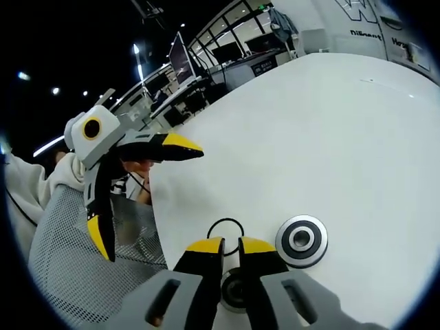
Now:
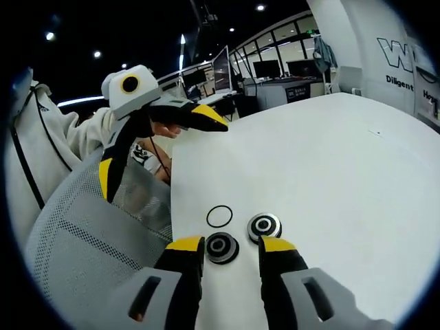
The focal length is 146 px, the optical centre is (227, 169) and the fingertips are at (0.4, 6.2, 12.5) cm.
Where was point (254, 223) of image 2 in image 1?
[286, 237]
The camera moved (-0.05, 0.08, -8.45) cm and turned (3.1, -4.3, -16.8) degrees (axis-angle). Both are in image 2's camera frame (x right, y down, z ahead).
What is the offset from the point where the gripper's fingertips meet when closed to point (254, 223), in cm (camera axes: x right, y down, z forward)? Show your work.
In image 1: (286, 237)
Lens distortion: too large to triangulate
Depth ≈ 17.3 cm
Right of the camera ≈ 3.4 cm
Down from the camera ≈ 6.8 cm
Offset = (right, down, depth) − fingertips = (3.4, 6.8, 17.3) − (0.4, 6.2, 12.5) = (3.0, 0.6, 4.8) cm
Between the fingers? no
